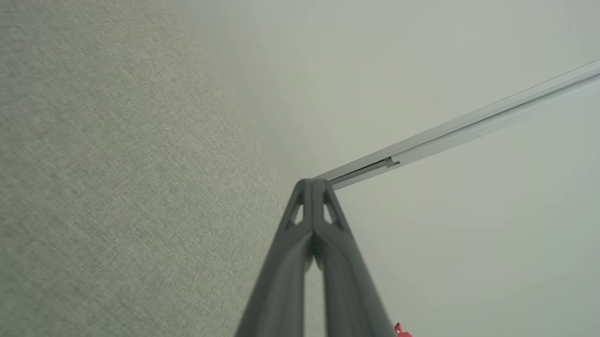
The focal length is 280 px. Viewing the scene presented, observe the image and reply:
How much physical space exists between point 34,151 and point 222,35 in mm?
584

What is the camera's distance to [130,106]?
0.708ft

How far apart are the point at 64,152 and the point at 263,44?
55.7cm

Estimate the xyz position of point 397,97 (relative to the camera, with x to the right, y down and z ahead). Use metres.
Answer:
(0.226, -0.165, 0.634)

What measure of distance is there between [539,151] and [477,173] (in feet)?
0.476

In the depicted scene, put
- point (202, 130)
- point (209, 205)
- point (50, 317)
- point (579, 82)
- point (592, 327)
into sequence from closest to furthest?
point (50, 317) → point (209, 205) → point (202, 130) → point (579, 82) → point (592, 327)

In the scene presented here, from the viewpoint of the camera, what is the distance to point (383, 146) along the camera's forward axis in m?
0.693

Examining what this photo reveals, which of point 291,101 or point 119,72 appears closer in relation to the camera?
point 119,72

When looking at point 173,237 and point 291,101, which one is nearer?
point 173,237

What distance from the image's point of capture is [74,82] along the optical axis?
18.6 cm

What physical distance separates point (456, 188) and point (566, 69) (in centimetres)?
34.9

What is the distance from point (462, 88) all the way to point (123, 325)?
68.8cm

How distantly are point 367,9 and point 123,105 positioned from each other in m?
0.532

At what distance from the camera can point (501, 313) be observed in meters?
0.855

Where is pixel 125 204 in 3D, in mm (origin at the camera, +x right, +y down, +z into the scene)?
(-109, 22, 182)

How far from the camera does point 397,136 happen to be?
2.213 ft

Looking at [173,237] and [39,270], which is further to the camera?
[173,237]

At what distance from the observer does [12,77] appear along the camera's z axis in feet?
0.510

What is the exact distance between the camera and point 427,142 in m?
0.671

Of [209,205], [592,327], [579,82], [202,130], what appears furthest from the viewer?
[592,327]

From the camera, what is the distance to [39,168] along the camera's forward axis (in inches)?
5.93

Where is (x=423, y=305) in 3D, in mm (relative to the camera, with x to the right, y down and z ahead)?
(412, 459, 905)

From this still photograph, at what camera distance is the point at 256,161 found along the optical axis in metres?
0.342
